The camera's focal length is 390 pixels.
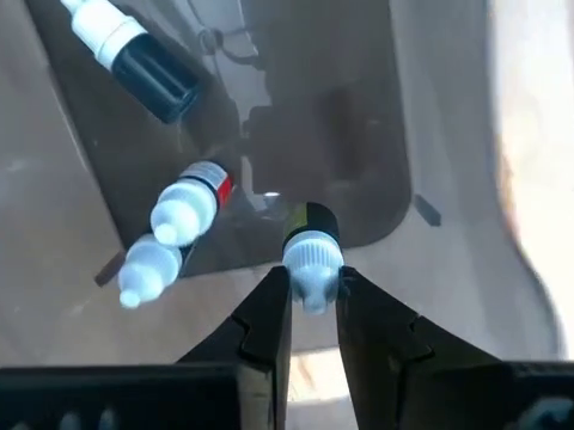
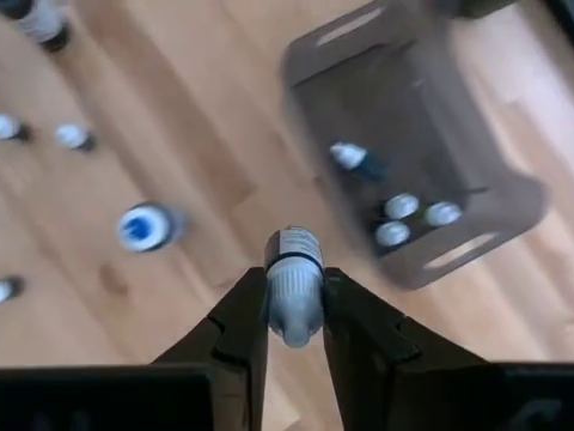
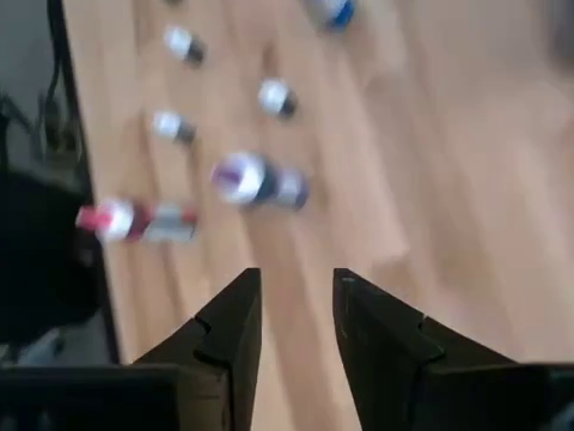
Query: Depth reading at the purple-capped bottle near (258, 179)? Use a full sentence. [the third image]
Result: The purple-capped bottle near (258, 179) has a depth from the camera of 9.8 inches.
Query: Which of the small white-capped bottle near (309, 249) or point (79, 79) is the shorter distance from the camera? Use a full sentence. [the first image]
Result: Depth-wise, of the small white-capped bottle near (309, 249) and point (79, 79), the nearer is the small white-capped bottle near (309, 249).
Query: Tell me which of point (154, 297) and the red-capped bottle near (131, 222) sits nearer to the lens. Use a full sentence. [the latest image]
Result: Of the red-capped bottle near (131, 222) and point (154, 297), the one nearer the lens is the red-capped bottle near (131, 222).
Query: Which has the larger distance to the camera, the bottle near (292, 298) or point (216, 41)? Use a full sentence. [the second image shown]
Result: Measured from the camera, the farther of the bottle near (292, 298) and point (216, 41) is point (216, 41).
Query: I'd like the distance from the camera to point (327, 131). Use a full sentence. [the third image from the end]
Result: The camera sees point (327, 131) at a depth of 5.6 inches.
